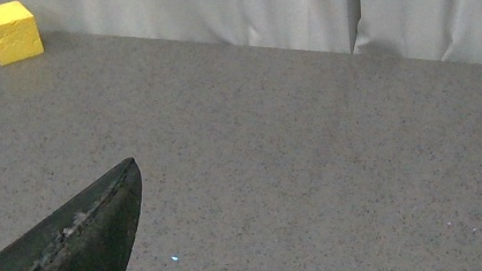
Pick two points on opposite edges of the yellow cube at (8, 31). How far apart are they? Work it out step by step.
Real size ~ 8.3 cm
Endpoints: (0, 3), (18, 62)
Size in the image = sqrt((18 - 0)**2 + (62 - 3)**2) = 62 px
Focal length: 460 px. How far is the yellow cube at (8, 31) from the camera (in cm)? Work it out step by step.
Distance = focal length * real size / size in the image = 460 * 8.3 / 62 = 61.6 cm
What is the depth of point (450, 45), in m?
0.668
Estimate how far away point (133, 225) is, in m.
0.092
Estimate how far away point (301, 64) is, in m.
0.671
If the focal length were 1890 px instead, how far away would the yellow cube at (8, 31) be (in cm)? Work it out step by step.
Distance = focal length * real size / size in the image = 1890 * 8.3 / 62 = 253.0 cm
